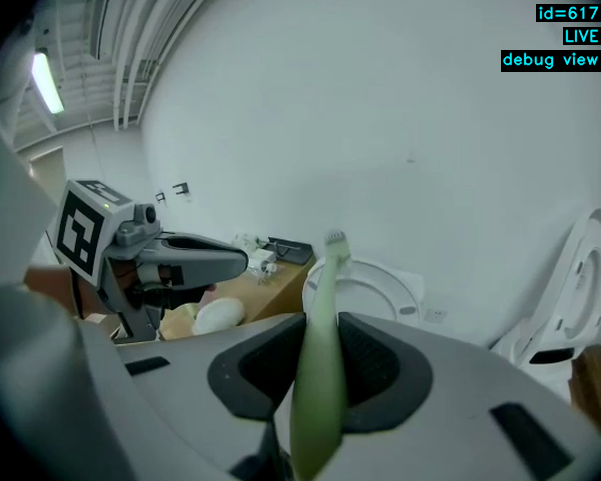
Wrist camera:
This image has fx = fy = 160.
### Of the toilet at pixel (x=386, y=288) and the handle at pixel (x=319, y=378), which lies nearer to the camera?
The handle.

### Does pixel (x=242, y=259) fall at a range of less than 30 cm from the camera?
Yes.

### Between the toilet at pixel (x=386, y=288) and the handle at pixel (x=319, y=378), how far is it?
34.1 cm.

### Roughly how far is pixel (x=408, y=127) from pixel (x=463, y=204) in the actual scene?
29.1 cm.

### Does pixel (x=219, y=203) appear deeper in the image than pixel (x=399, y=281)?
Yes.

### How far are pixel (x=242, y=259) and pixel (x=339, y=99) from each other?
57.6 cm.

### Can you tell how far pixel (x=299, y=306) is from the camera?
70.7 cm.

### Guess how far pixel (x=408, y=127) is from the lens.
35.0 cm.

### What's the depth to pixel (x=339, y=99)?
41.9 cm.

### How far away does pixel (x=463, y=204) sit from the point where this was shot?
33.8 cm.

